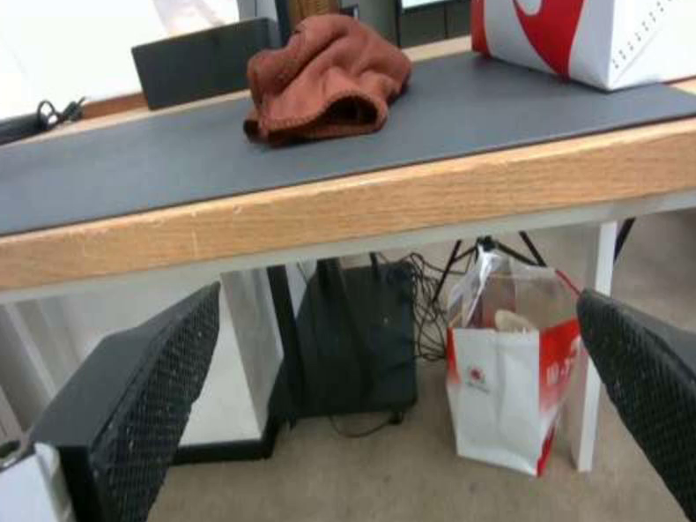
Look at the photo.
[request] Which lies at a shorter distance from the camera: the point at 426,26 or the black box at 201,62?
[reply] The black box at 201,62 is nearer the lens.
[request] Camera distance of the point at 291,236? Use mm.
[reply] The camera is 222 mm from the point at 291,236.
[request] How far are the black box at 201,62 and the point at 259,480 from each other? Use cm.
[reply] I get 78.9 cm.
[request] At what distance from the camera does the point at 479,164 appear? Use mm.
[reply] 200 mm from the camera.
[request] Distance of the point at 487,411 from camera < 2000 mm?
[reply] Yes
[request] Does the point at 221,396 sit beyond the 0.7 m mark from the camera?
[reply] Yes
